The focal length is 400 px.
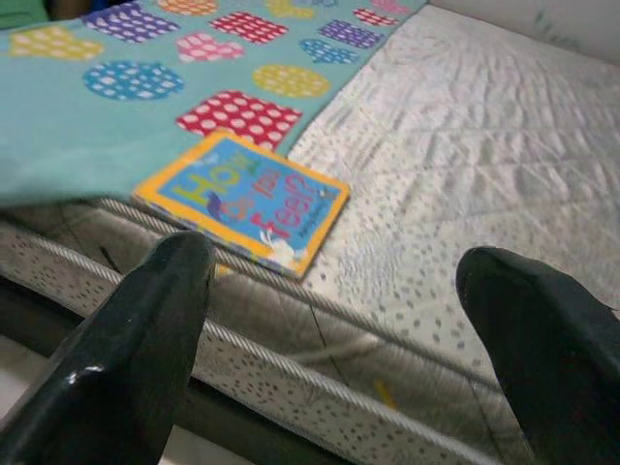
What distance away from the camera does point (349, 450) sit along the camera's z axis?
0.445 metres

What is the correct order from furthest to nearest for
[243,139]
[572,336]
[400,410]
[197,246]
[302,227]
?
[243,139] > [302,227] > [400,410] > [197,246] > [572,336]

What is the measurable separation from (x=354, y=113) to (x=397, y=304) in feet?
1.217

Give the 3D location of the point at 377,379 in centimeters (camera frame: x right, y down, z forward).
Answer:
(5.7, 12.7, 34.8)

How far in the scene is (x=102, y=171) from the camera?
405 mm

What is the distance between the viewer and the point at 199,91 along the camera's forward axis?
0.589 m

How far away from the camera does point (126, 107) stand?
51.9cm

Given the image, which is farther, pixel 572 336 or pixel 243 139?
pixel 243 139

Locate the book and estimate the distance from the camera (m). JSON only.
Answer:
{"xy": [243, 200], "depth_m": 0.425}

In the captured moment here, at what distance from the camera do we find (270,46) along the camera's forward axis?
0.771 m

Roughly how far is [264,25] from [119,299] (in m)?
0.905

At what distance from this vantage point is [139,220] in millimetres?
384

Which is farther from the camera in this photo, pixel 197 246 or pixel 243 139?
pixel 243 139

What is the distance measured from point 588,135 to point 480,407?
0.679 meters

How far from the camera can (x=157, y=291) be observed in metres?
0.070

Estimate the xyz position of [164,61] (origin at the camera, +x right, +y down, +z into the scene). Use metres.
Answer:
(-0.239, -0.279, 0.639)

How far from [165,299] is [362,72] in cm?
78.5

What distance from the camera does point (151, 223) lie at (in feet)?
1.254
